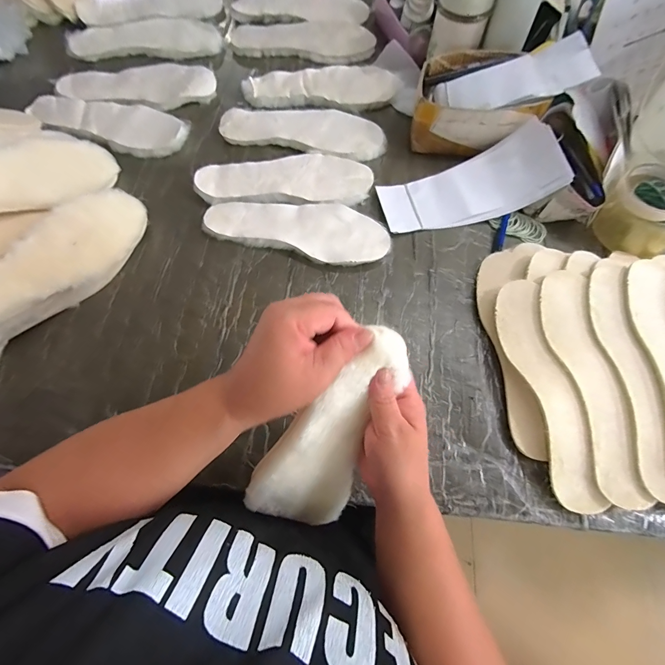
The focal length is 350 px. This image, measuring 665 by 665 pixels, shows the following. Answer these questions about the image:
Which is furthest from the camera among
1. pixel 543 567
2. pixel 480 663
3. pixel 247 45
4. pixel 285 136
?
pixel 543 567

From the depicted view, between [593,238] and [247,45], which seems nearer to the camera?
[593,238]

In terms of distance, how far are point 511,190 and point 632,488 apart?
1.335 feet

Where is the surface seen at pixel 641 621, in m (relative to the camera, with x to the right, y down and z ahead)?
(1.096, 1.025, 1.235)

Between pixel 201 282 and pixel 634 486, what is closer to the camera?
pixel 634 486

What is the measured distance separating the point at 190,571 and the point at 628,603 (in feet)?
5.860

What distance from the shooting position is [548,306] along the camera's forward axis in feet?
1.413

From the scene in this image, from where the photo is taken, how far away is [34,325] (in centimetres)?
46.0

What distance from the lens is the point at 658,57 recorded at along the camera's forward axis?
48.2 cm

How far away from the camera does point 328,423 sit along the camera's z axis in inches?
11.42

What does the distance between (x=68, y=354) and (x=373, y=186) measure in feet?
1.620

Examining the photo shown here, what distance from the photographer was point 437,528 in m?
0.287

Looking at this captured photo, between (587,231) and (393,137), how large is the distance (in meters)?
0.342

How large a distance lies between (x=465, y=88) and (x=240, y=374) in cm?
56.9

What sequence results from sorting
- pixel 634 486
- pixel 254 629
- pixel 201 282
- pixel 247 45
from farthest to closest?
pixel 247 45 > pixel 201 282 > pixel 634 486 > pixel 254 629

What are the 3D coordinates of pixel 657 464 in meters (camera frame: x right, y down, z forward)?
(0.332, 0.135, 0.356)

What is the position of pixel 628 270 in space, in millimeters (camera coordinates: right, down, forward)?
(368, -77, 433)

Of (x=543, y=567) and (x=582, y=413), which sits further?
(x=543, y=567)

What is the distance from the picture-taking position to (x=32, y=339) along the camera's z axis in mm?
461

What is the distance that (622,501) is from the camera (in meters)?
0.360

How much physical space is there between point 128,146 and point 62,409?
1.389 ft

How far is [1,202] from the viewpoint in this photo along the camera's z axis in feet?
1.418

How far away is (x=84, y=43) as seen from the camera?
25.83 inches
